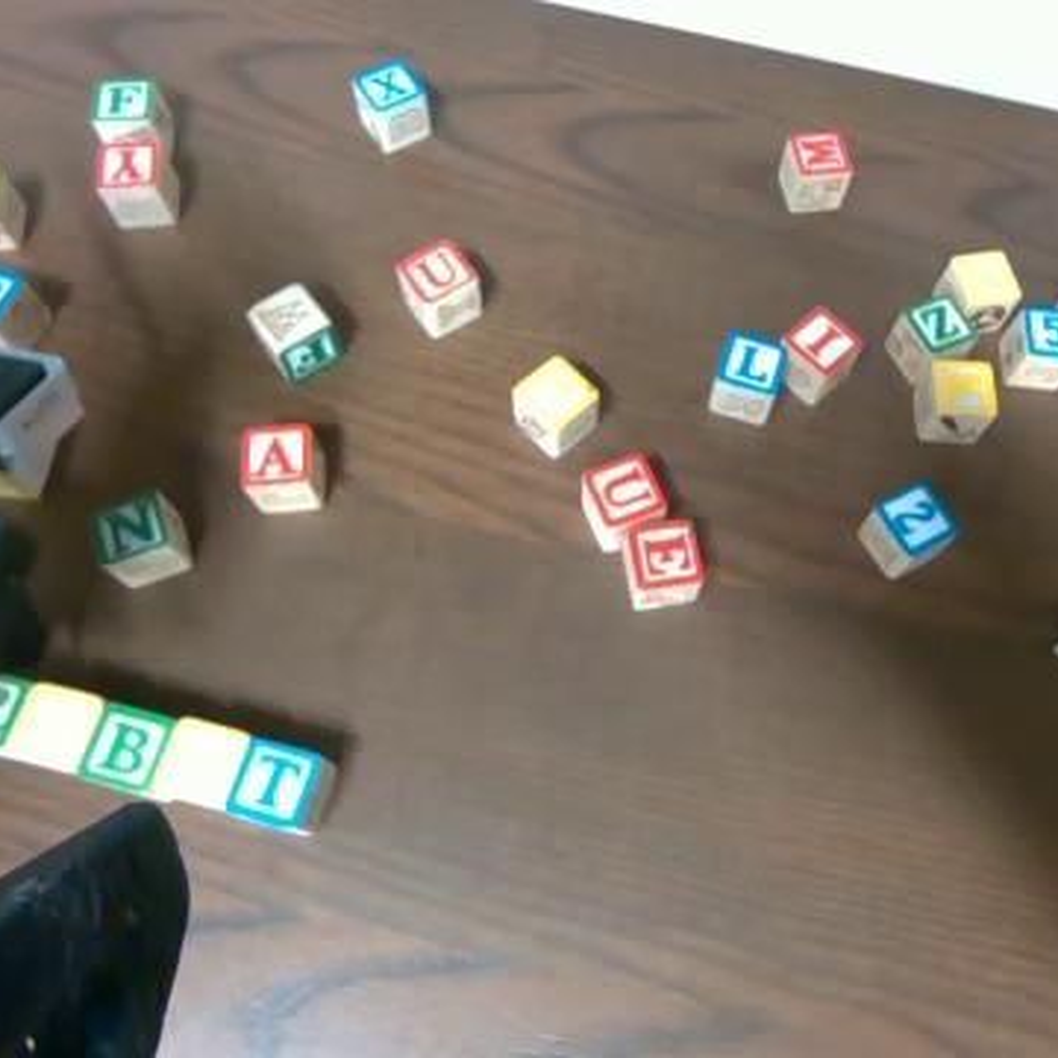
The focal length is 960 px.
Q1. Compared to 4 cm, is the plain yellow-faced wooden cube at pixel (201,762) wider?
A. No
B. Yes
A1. A.

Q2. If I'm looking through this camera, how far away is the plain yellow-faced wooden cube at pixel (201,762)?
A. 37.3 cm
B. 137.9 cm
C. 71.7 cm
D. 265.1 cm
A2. A.

